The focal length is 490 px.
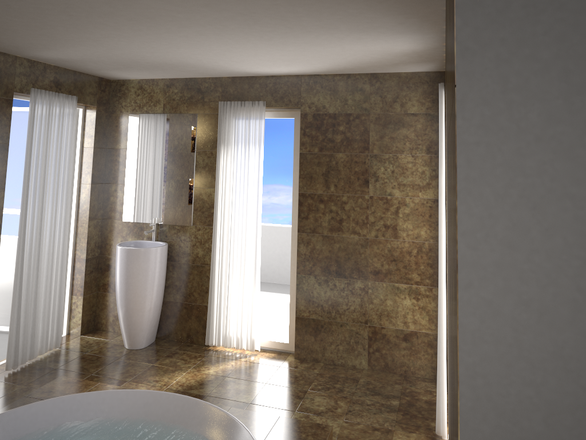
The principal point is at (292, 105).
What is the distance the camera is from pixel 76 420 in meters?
3.04

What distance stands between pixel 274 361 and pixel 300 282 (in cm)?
68

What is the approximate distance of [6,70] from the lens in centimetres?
393

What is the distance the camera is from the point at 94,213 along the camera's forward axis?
16.1ft

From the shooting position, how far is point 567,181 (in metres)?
0.45

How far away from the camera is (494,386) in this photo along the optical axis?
0.45 m

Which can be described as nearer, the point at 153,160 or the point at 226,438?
the point at 226,438

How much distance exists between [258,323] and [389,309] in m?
1.18

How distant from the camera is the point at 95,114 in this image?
4.94 meters

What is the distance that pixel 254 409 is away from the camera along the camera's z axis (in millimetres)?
3410

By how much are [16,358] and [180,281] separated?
4.60ft

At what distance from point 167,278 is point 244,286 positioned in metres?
0.81

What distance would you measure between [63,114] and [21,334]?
183cm

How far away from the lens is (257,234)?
14.7ft

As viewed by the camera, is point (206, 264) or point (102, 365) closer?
point (102, 365)

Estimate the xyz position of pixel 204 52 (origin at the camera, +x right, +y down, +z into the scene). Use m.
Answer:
(-0.66, -0.40, 3.72)

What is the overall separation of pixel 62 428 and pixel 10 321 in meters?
1.31

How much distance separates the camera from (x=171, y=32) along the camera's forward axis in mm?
3148

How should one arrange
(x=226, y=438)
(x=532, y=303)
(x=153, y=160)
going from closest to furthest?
(x=532, y=303), (x=226, y=438), (x=153, y=160)

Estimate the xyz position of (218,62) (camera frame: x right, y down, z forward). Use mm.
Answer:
(-616, -362, 4079)

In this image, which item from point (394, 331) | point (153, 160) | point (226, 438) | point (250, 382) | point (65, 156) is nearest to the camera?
point (226, 438)

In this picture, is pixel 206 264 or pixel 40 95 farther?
pixel 206 264

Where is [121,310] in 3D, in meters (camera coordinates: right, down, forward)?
(-1.53, 1.81, 4.39)
